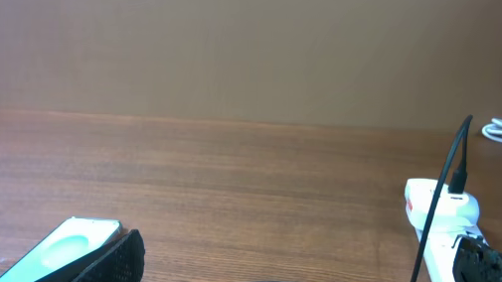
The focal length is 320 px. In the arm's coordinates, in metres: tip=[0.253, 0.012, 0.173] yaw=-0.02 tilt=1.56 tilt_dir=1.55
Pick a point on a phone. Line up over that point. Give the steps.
Phone: pixel (81, 234)
Going straight down, the gripper lands: below the picture
Error right in the picture ~ -0.230 m
Error up in the picture ~ 0.191 m
Picture right, in the arm's axes = (cos(yaw), sin(yaw)) = (cos(-0.02), sin(-0.02)) = (1.000, -0.020)
Picture up, in the arm's axes = (-sin(yaw), cos(yaw)) = (0.020, 1.000)
Move = error right * picture right + error up * picture up = -0.230 * (1.000, -0.020) + 0.191 * (0.020, 1.000) = (-0.226, 0.196) m
Target = tip + move = (0.253, 0.012) + (-0.226, 0.196) = (0.027, 0.208) m
Distance to move = sqrt((-0.226)**2 + 0.196**2) = 0.299 m
Lined up to begin with (within 0.02 m)? 0.299 >= 0.02, so no
